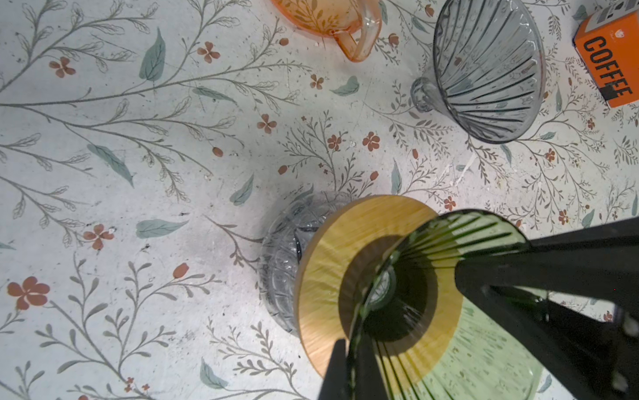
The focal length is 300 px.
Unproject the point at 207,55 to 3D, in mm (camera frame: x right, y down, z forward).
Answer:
(-82, -101, 227)

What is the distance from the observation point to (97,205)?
0.703 feet

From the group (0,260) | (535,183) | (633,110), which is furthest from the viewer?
(633,110)

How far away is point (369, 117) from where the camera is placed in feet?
0.87

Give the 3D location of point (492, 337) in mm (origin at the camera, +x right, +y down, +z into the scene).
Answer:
(87, 64, 142)

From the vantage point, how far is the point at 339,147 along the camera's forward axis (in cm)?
25.8

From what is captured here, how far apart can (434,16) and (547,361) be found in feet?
0.95

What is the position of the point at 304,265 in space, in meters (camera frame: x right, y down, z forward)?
(-0.006, 0.029, 0.142)

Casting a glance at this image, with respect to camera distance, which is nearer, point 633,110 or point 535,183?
point 535,183

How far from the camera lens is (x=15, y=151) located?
0.20 m

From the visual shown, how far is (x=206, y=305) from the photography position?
0.770 feet

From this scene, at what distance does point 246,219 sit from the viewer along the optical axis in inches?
9.46

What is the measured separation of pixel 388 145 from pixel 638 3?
32.3 cm

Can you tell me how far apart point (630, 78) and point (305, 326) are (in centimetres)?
47.3

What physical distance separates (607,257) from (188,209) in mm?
237

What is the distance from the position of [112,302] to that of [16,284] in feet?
0.17

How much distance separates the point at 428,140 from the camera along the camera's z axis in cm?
28.4

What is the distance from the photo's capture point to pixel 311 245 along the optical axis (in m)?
0.14

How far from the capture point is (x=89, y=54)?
0.21 meters

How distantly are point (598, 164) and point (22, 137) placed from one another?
580 mm

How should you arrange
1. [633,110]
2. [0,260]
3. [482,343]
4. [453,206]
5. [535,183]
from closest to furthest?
[482,343] < [0,260] < [453,206] < [535,183] < [633,110]

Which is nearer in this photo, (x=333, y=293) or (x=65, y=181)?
(x=333, y=293)

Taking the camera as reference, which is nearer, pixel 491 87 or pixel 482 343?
pixel 482 343
